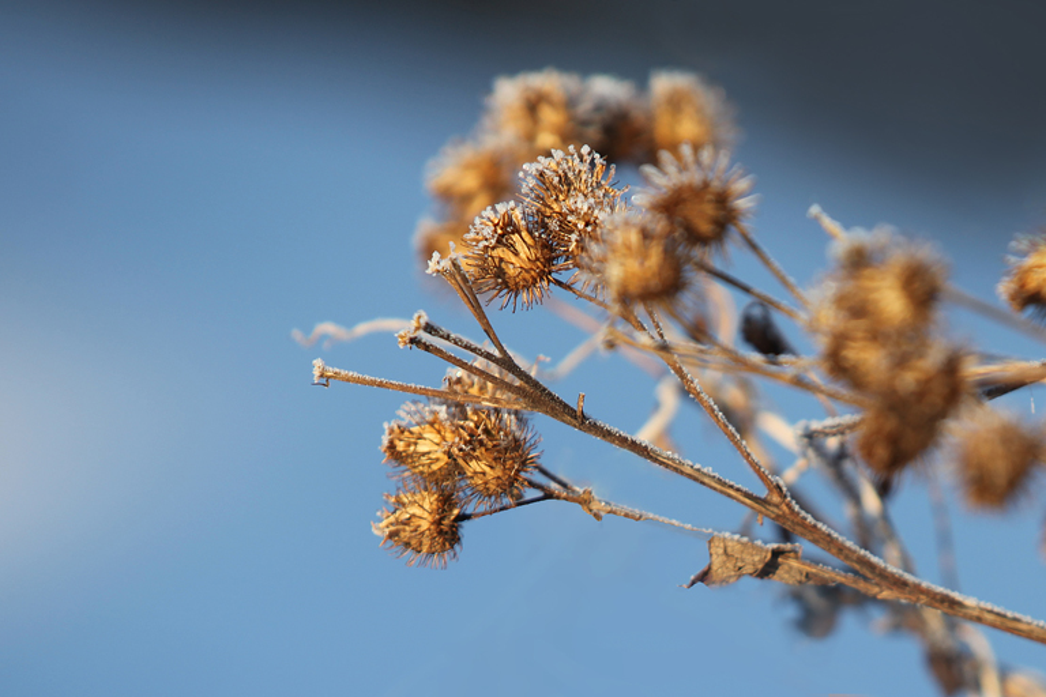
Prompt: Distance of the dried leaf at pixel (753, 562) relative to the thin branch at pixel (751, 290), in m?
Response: 0.06 meters.

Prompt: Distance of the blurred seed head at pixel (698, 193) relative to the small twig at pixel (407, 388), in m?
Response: 0.07 meters.

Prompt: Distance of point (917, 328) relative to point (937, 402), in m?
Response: 0.01 meters.

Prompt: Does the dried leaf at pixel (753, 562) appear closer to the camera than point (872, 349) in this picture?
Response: No.

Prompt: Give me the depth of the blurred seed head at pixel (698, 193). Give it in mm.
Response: 131 millimeters.

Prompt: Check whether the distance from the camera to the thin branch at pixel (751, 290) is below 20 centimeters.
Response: Yes.

